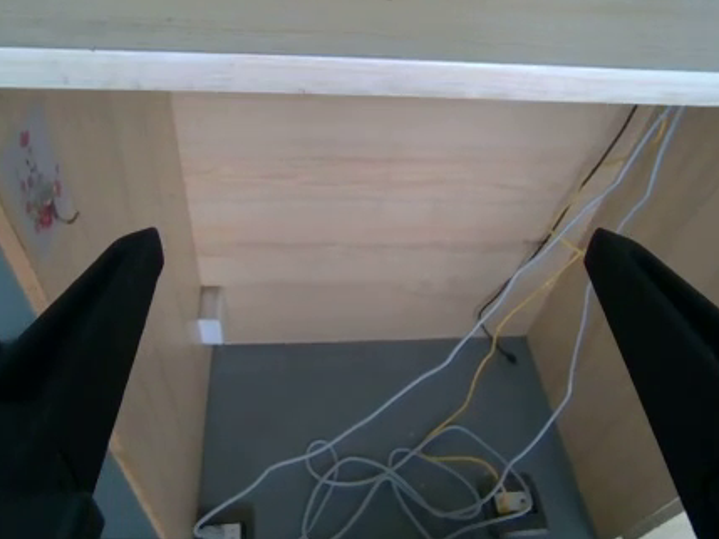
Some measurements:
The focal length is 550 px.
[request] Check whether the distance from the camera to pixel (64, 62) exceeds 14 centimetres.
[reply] yes
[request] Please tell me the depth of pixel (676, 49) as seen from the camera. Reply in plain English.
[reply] Pixel (676, 49) has a depth from the camera of 29.2 centimetres.
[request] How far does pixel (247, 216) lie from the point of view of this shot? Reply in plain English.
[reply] Pixel (247, 216) sits 93.0 centimetres from the camera.
